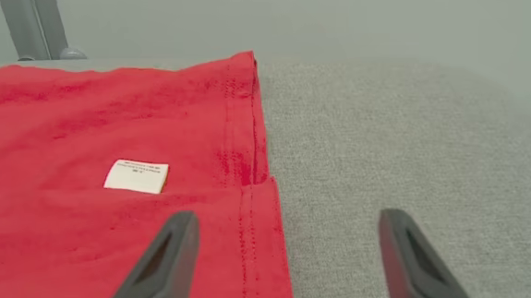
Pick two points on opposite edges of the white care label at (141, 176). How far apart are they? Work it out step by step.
Physical size ≈ 3.0 cm
Edges: (108, 173), (165, 179)
Apparent size = √((165 − 108)² + (179 − 173)²) = 57 px
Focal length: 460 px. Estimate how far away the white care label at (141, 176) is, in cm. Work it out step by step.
Distance from the camera = focal length × physical size ÷ apparent size = 460 × 3.0 ÷ 57 = 24.2 cm
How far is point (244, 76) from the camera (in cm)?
31.3
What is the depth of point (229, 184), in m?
0.24
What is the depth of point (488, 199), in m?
0.25
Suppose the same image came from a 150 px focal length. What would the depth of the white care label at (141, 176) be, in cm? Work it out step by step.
Distance from the camera = focal length × physical size ÷ apparent size = 150 × 3.0 ÷ 57 = 7.9 cm
